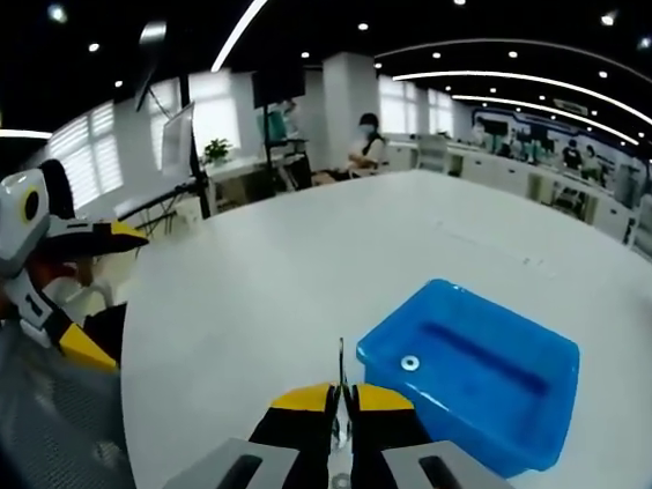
1. I need to know: is the surface at (315, 86) nearer the camera than the container at (512, 414) is?
no
2. Range to the surface at (138, 357)? Roughly is fine.
21 cm
3. What is the true 3D distance from the surface at (315, 86) to the container at (512, 414)? Roughly is fine.
524 cm
4. Find the depth of the surface at (244, 391). Roughly is fine.
18 cm
5. does the camera sit more than 30 cm from the surface at (191, 132)
yes
6. Find the depth of the surface at (252, 354). Roughly is fine.
22 cm
7. which one closer to camera, the surface at (275, 283) or the surface at (163, 392)?
the surface at (163, 392)
